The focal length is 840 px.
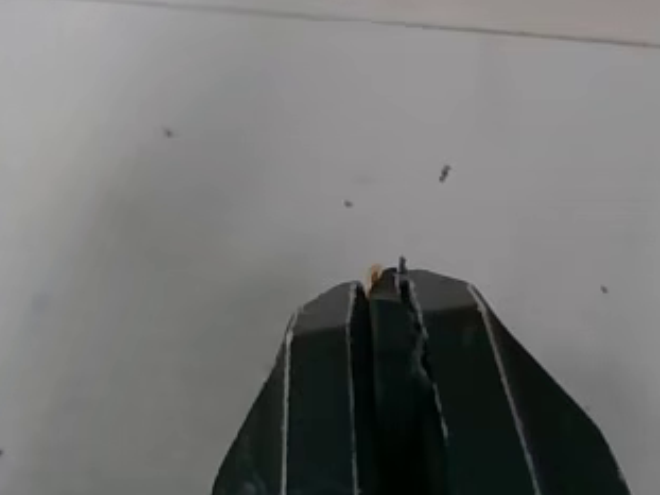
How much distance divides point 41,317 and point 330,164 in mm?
63

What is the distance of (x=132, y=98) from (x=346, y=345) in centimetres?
12.6

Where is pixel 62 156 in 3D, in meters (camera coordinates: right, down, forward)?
(-0.057, -0.020, 0.177)

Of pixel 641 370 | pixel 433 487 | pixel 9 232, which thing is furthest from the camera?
pixel 9 232

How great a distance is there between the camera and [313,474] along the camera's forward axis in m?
0.064

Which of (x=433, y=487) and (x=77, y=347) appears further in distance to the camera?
(x=77, y=347)

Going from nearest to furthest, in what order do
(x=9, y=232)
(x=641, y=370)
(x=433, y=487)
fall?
(x=433, y=487) < (x=641, y=370) < (x=9, y=232)

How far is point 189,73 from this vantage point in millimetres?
188

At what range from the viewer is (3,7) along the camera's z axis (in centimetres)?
20.7

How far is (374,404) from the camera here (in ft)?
0.237

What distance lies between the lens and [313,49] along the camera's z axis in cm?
18.9

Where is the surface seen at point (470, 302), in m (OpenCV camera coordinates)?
(0.013, 0.005, 0.079)

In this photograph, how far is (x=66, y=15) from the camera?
203 mm

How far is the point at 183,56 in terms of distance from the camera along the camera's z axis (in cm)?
19.1

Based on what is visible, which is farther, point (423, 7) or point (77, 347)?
point (423, 7)

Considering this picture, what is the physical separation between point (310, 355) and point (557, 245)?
8.8cm

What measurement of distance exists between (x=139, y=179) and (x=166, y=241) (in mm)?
17

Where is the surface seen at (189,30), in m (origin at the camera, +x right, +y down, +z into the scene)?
(-0.033, -0.051, 0.196)

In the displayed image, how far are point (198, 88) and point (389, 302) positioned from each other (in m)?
0.118

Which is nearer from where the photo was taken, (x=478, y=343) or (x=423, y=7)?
(x=478, y=343)

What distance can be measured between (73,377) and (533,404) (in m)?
0.102

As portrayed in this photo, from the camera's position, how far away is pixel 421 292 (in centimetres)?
8.1

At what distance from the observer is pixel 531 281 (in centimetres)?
14.8
